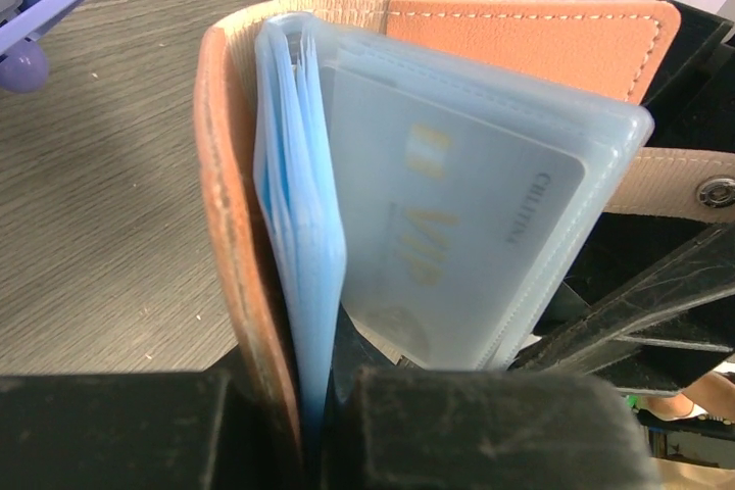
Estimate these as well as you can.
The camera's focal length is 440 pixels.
Copying the photo's arrangement of the pale credit card @ (453,226) and the snap stud @ (720,190) onto a shelf, which side would the snap stud @ (720,190) occupy, left or right?
Answer:
right
In the camera's view, should the gripper head left or right to get from the pale credit card @ (453,226) to the snap stud @ (720,190)?
Answer:
right
